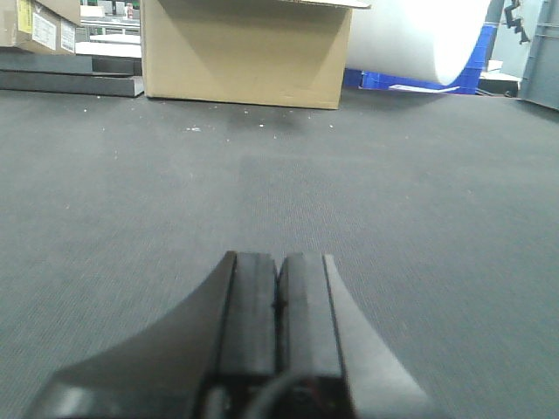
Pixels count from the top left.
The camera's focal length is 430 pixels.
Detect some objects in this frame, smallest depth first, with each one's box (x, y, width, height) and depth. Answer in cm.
brown cardboard box: [141, 0, 228, 109], 94.7 cm
white plastic roll: [347, 0, 144, 85], 105.3 cm
blue plastic crate: [361, 25, 135, 69], 164.2 cm

